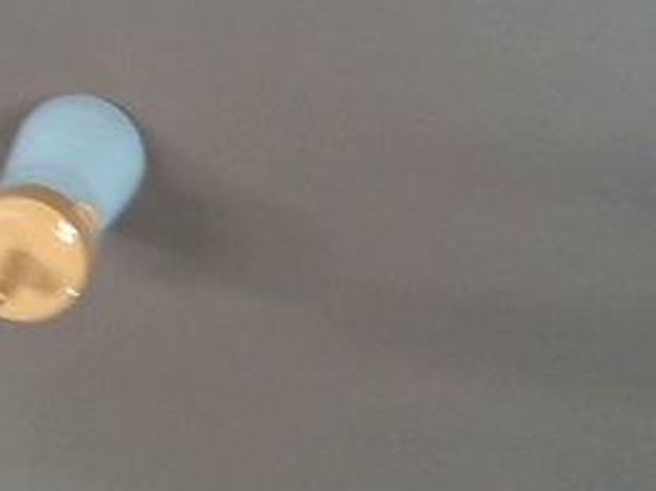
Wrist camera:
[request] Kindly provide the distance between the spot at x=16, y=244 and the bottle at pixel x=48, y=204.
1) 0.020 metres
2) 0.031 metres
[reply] 1
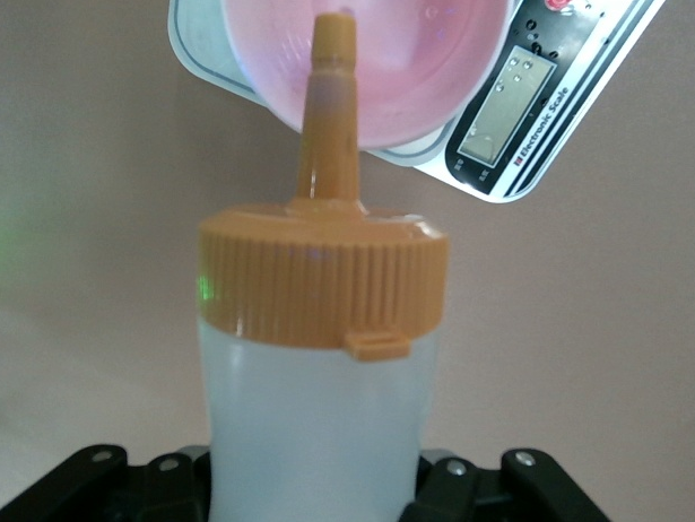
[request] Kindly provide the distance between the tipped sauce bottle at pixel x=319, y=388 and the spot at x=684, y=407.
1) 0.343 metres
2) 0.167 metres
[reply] 1
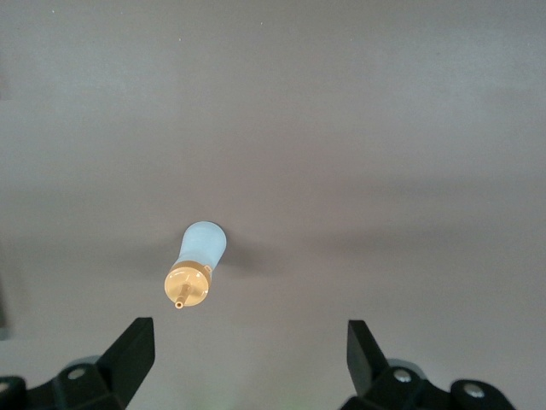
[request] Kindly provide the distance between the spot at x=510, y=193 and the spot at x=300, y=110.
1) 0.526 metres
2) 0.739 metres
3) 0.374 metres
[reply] 3
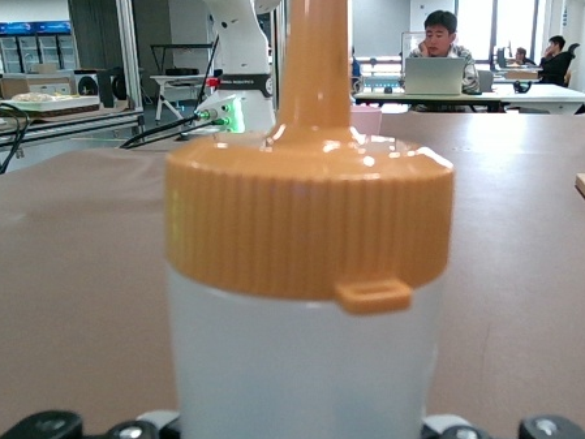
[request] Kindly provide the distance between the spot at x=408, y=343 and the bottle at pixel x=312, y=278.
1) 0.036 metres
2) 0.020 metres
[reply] 2
